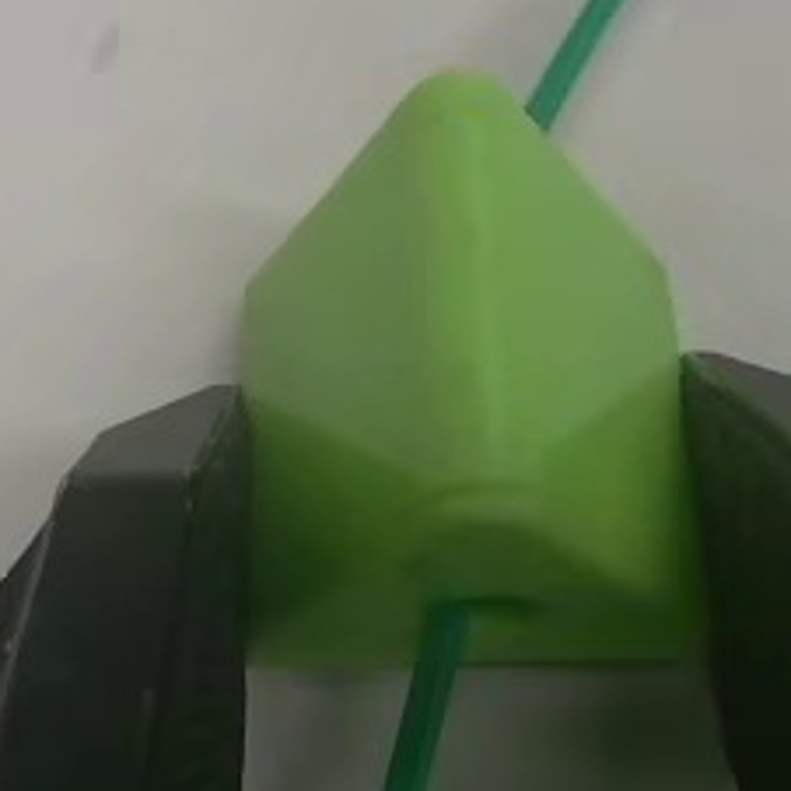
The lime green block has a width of 3.0 cm.
